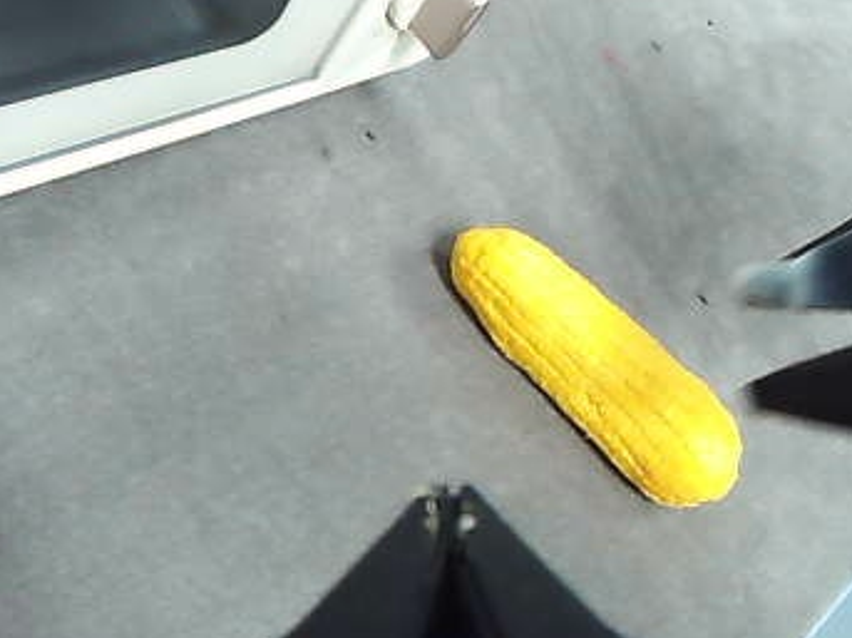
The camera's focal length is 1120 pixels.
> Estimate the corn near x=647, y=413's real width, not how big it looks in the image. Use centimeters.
about 4.2 cm
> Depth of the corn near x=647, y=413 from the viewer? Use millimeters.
about 406 mm
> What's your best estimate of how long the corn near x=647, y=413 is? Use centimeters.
about 13.5 cm
